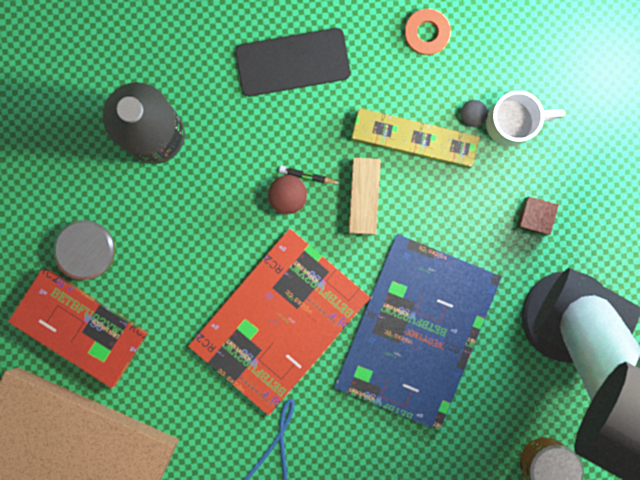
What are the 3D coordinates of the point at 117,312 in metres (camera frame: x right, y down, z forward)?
(-0.292, 0.105, 2.102)

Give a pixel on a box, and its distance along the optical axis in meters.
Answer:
[415, 138], 2.074 meters

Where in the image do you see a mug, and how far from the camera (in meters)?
(517,118), 2.113 meters

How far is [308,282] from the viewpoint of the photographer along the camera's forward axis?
6.858 feet

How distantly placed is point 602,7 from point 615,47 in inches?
2.42

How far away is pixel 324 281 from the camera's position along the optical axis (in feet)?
6.86

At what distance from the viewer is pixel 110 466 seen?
199.8 centimetres

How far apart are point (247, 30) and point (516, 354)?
61.1 centimetres

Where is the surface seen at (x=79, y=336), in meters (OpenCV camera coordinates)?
(-0.341, 0.137, 2.062)

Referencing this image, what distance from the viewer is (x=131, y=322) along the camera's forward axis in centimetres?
209.6

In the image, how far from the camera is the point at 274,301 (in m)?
2.09

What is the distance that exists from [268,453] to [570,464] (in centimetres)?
42.9

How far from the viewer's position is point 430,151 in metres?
2.07

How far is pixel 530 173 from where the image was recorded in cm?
211.5

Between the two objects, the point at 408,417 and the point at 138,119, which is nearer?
the point at 138,119

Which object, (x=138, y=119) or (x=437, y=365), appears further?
(x=437, y=365)

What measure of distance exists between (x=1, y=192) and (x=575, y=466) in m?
0.90

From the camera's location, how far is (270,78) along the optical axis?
2.10 m
